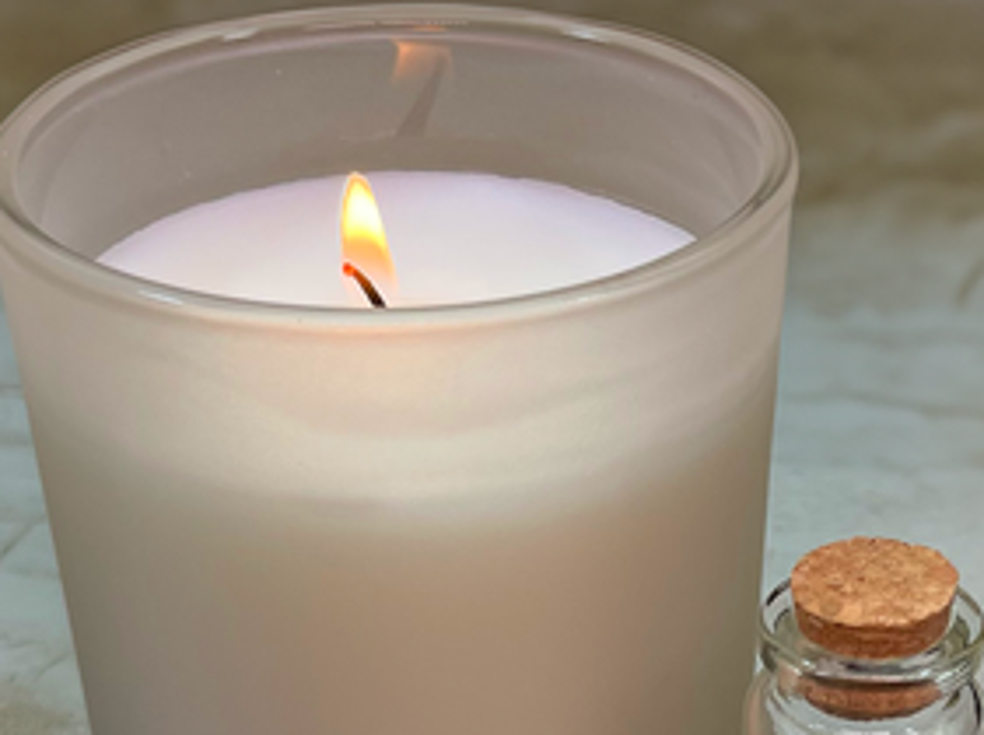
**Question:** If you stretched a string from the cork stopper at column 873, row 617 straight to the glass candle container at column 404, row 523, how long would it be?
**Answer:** 4.0 centimeters

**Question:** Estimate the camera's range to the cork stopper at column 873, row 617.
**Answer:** 31.3 centimeters

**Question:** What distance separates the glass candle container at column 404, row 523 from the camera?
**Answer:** 31.2 centimeters

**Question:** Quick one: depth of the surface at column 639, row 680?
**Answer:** 33.1 centimeters

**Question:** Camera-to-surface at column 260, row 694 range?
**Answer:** 32.3 centimeters

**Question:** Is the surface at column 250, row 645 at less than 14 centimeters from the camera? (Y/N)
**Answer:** N

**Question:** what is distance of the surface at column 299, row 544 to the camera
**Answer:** 31.4 centimeters

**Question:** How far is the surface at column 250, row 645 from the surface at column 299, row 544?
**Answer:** 1.2 centimeters

